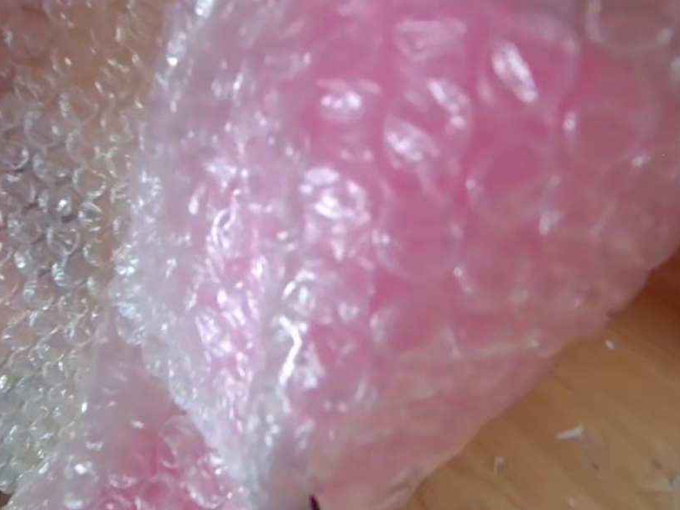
the point at (78, 360)-the point at (116, 59) closer to camera: point at (116, 59)
farther from camera (the point at (89, 470) vs the point at (23, 23)): point at (89, 470)
measured depth of the point at (44, 429) (centimetres): 16.7
the point at (116, 59) to the point at (586, 414) dist (centimetres): 14.2
estimated 3D distance, the point at (44, 429) to the point at (78, 360) (centimetres): 2.4
lens-to-point at (586, 414) distance (centimetres): 14.9
the point at (90, 509) distance from lens (centimetres): 15.3
